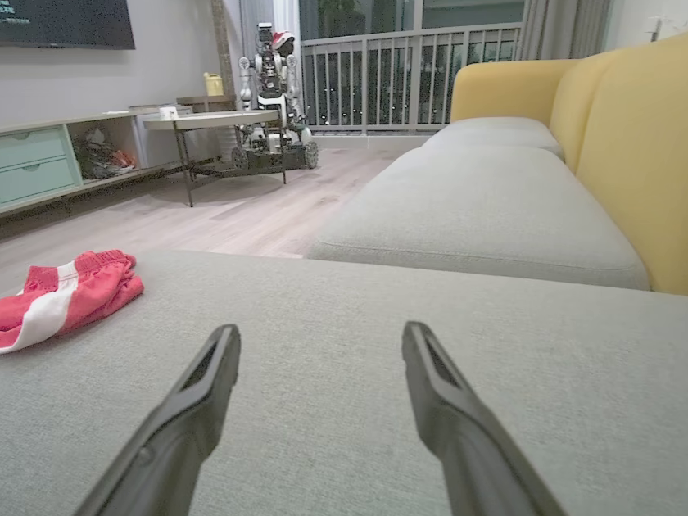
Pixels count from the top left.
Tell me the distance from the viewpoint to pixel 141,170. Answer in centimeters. 261.5 cm
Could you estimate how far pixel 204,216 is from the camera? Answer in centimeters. 217.0 cm
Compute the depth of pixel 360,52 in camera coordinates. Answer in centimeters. 407.2 cm
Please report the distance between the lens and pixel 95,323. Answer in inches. 15.8 in
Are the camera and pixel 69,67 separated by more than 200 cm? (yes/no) yes
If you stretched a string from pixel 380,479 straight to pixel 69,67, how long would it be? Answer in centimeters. 308.6 cm
